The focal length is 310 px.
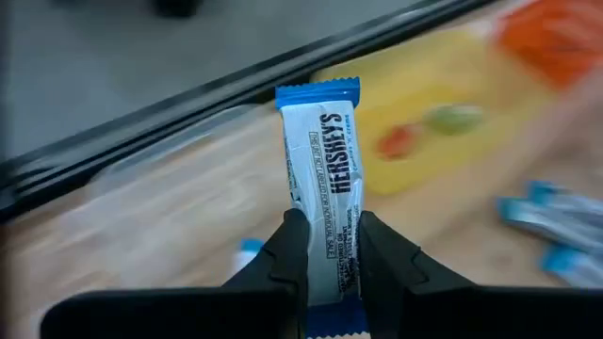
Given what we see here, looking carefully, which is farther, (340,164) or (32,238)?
(32,238)

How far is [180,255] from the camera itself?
0.263 meters

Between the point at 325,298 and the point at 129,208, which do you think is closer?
the point at 325,298

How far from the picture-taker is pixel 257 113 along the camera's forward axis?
1.167 ft

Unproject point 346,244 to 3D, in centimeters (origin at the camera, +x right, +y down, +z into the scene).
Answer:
(1.3, 2.2, 9.2)

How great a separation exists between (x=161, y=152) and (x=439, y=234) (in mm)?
289

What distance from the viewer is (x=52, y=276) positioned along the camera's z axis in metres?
0.257

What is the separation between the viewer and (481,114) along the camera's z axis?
0.341 meters

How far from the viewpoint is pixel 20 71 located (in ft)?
1.464

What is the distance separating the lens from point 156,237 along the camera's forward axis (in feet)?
0.895

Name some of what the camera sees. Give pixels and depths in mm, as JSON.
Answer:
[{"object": "blue-and-white bar", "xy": [324, 179], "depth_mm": 97}]

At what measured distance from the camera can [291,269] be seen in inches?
2.54

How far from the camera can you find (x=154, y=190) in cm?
30.0

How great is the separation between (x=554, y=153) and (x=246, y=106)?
33.2cm

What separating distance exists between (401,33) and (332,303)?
0.411 metres

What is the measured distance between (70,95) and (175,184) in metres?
0.244

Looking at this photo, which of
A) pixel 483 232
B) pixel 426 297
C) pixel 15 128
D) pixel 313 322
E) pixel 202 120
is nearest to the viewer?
pixel 426 297

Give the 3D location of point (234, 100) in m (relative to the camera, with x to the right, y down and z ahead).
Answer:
(-0.080, -0.082, 0.348)
